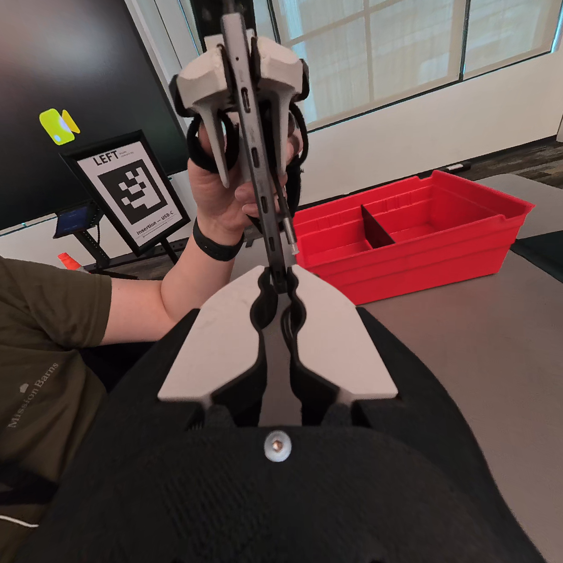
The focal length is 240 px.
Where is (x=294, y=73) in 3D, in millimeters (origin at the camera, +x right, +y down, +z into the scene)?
(6, -99, 112)

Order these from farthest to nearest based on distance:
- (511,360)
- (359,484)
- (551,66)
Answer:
(551,66), (511,360), (359,484)

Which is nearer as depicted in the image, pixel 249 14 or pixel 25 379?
pixel 249 14

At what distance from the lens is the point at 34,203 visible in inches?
56.02

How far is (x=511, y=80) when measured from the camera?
7.001ft

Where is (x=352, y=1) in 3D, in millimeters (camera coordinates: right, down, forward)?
(585, -2313, 1950)

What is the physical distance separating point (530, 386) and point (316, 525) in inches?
12.02

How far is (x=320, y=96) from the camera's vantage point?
2306 mm

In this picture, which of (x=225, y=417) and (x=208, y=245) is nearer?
(x=225, y=417)

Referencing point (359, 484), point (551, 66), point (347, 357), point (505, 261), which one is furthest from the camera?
point (551, 66)

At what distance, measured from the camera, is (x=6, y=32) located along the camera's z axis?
978mm

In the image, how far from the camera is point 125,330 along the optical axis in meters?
0.37

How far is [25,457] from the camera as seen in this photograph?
263mm

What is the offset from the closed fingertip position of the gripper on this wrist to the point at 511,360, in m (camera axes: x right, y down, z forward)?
(0.244, 0.090, 0.104)

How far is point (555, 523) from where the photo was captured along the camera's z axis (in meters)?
0.16

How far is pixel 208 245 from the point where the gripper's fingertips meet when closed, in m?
0.17

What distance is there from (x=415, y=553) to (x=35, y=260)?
418.6 centimetres

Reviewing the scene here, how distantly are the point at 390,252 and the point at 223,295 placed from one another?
26.5 cm

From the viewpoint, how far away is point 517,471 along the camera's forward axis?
0.612 feet

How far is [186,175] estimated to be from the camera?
2.41m

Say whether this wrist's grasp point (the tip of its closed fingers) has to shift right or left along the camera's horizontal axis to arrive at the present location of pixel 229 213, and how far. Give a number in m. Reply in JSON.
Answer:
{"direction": "left", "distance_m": 0.051}

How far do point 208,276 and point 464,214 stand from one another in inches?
16.56

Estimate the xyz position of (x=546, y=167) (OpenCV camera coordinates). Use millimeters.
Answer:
(2257, -974, 2014)

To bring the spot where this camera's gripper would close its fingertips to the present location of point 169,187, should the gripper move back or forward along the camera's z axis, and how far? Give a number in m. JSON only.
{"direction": "forward", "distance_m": 0.687}

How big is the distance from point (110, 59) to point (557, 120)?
368.7 cm

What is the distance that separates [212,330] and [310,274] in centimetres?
5.5

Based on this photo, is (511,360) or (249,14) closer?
(249,14)
